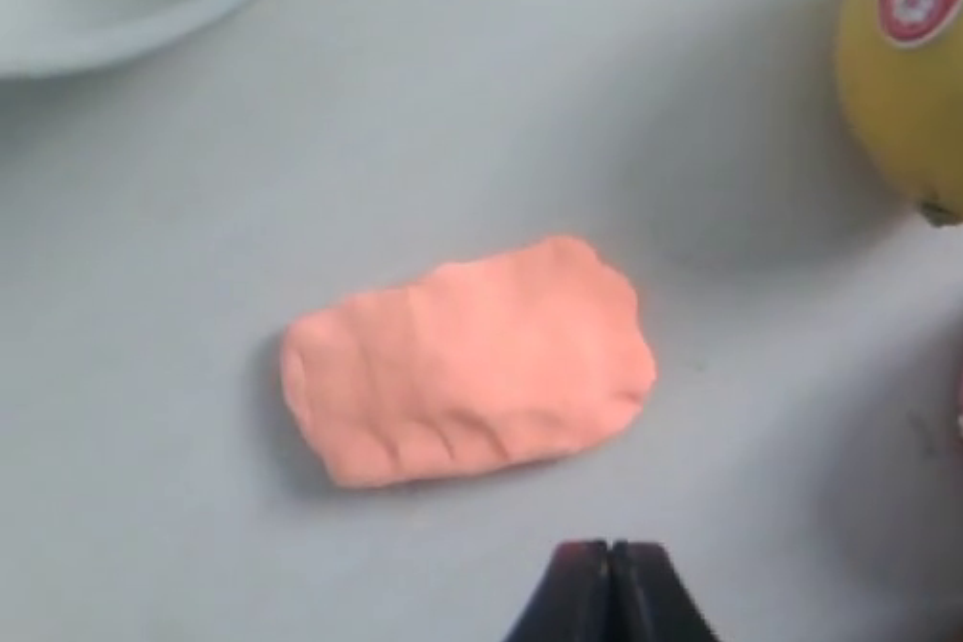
Looking at the clay near (x=504, y=361), how wide is it in centimetres? Digits only.

4

What's the end-to-end length of the clay near (x=504, y=361) in centimetres? Digits only.

7

What's the distance from my viewpoint to the clay near (x=504, y=361) in centimetres? Digits only.

19

